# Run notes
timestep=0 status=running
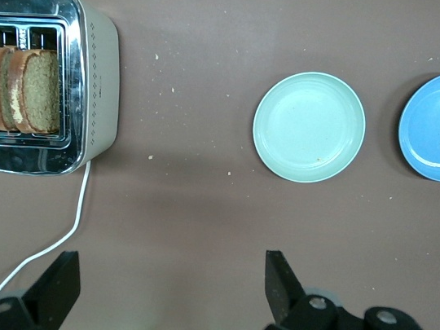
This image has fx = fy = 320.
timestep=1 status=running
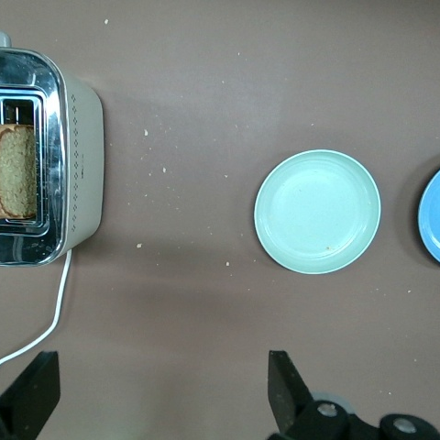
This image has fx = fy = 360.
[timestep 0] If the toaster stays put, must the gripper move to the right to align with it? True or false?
False.

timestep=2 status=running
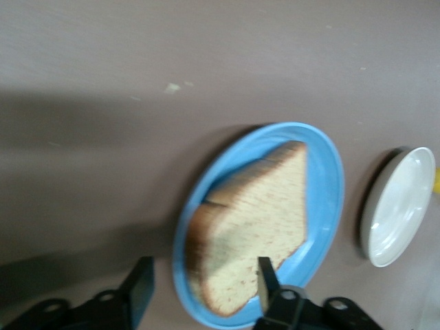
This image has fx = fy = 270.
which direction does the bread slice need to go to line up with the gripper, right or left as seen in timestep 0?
Right.

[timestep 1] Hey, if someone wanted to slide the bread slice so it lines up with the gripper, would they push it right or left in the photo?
Right.

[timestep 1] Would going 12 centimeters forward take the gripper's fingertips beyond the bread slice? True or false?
False.

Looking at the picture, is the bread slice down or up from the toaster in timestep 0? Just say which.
Down.

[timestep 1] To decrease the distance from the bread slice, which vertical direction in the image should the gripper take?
Up.

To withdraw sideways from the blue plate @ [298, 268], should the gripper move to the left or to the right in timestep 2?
Left.

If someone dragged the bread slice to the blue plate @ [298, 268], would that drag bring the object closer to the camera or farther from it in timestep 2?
Farther.

